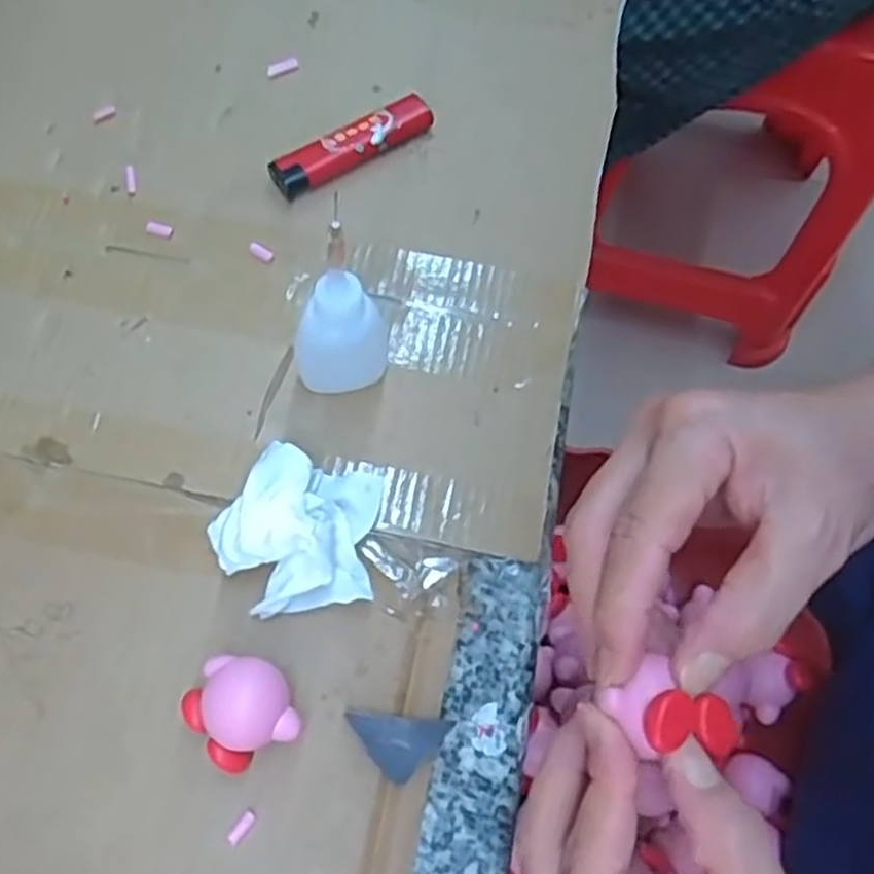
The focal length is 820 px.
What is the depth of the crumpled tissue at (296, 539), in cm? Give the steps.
Edges: (276, 441), (276, 615)
Actual size ≈ 6.3 cm
Apparent size = 615 - 441 = 174 px
Depth = focal length * actual size / apparent size = 820 * 6.3 / 174 = 29.7 cm
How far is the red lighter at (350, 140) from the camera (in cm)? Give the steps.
Edges: (274, 184), (429, 106)
Actual size ≈ 7.6 cm
Apparent size = sqrt((429 - 274)^2 + (184 - 106)^2) = 174 px
Depth = focal length * actual size / apparent size = 820 * 7.6 / 174 = 35.8 cm
